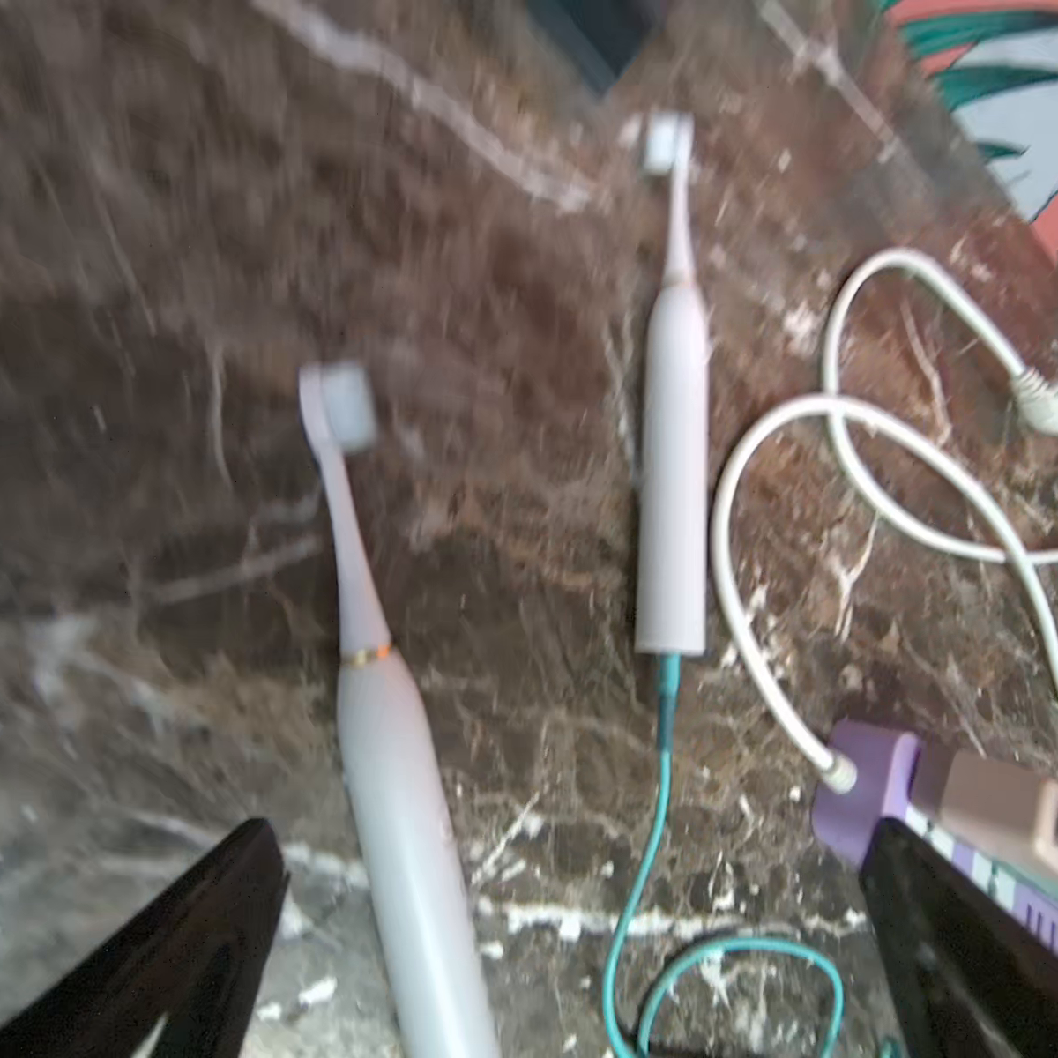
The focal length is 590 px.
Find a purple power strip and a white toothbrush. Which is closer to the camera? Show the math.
Purple power strip: pixel (885, 751), depth ≈ 24.1 cm
White toothbrush: pixel (391, 773), depth ≈ 16.2 cm
Depths: 16.2 < 24.1
Closer: white toothbrush
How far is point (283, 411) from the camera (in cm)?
17.5
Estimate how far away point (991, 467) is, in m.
0.363
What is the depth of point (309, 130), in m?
0.190
